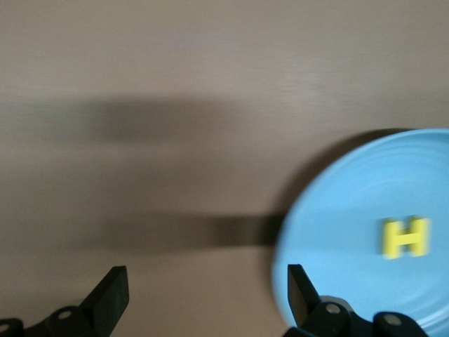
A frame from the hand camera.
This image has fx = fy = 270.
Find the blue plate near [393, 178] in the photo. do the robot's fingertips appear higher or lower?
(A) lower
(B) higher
(A) lower
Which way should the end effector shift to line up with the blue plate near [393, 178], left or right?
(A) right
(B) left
(A) right
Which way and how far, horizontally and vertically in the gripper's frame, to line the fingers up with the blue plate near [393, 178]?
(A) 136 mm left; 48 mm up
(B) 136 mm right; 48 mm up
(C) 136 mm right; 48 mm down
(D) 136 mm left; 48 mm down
(B) 136 mm right; 48 mm up
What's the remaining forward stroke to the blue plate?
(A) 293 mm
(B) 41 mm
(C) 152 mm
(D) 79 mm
(B) 41 mm
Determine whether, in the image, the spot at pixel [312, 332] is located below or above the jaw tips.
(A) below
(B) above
(A) below
